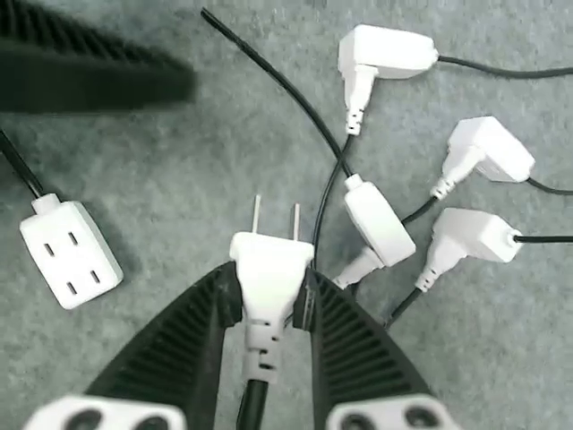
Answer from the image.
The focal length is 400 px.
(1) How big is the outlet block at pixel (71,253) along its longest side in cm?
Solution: approximately 5.8 cm
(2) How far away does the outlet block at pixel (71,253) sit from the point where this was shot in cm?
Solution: approximately 20.3 cm
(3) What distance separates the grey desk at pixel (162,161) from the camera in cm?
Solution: approximately 22.8 cm
